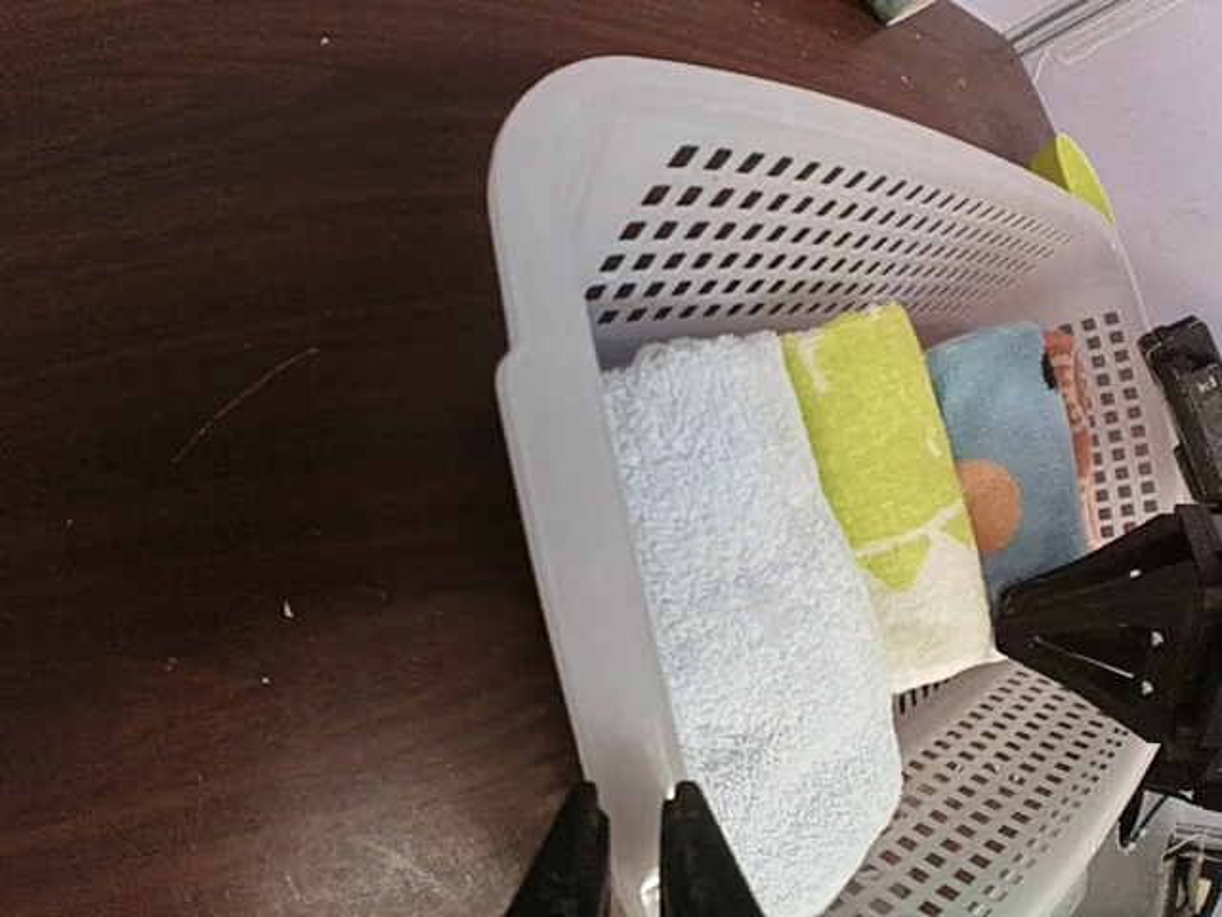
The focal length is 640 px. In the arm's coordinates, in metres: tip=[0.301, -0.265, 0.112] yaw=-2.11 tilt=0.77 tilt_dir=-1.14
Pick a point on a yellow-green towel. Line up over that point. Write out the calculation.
Yellow-green towel: pixel (875, 430)
Spot straight below the gripper: (630, 808)
Offset right in the picture: about 0.107 m
Offset up in the picture: about 0.085 m
Picture right, in the arm's axes = (cos(yaw), sin(yaw)) = (cos(-2.11), sin(-2.11)) = (-0.513, -0.858)
Picture up, in the arm's axes = (-sin(yaw), cos(yaw)) = (0.858, -0.513)
Move = offset right * picture right + offset up * picture up = 0.107 * (-0.513, -0.858) + 0.085 * (0.858, -0.513) = (0.018, -0.135) m
Goal = tip + move = (0.301, -0.265) + (0.018, -0.135) = (0.319, -0.400) m
Length of the move = sqrt(0.018^2 + (-0.135)^2) = 0.136 m
Lined up before the move (within 0.02 m)? 0.136 >= 0.02, so no
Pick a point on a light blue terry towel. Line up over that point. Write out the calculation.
Light blue terry towel: pixel (995, 381)
Spot straight below the gripper: (630, 808)
Offset right in the picture: about 0.171 m
Offset up in the picture: about 0.112 m
Picture right, in the arm's axes = (cos(yaw), sin(yaw)) = (cos(-2.11), sin(-2.11)) = (-0.513, -0.858)
Picture up, in the arm's axes = (-sin(yaw), cos(yaw)) = (0.858, -0.513)
Move = offset right * picture right + offset up * picture up = 0.171 * (-0.513, -0.858) + 0.112 * (0.858, -0.513) = (0.008, -0.204) m
Goal = tip + move = (0.301, -0.265) + (0.008, -0.204) = (0.309, -0.469) m
Length of the move = sqrt(0.008^2 + (-0.204)^2) = 0.204 m
Lined up before the move (within 0.02 m)? 0.204 >= 0.02, so no
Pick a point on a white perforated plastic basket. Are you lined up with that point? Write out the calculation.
White perforated plastic basket: pixel (669, 199)
Spot straight below the gripper: (630, 808)
Offset right in the picture: about 0.022 m
Offset up in the picture: about 0.129 m
Picture right, in the arm's axes = (cos(yaw), sin(yaw)) = (cos(-2.11), sin(-2.11)) = (-0.513, -0.858)
Picture up, in the arm's axes = (-sin(yaw), cos(yaw)) = (0.858, -0.513)
Move = offset right * picture right + offset up * picture up = 0.022 * (-0.513, -0.858) + 0.129 * (0.858, -0.513) = (0.099, -0.085) m
Goal = tip + move = (0.301, -0.265) + (0.099, -0.085) = (0.400, -0.350) m
Length of the move = sqrt(0.099^2 + (-0.085)^2) = 0.130 m
Lined up (within 0.02 m)? 0.130 >= 0.02, so no
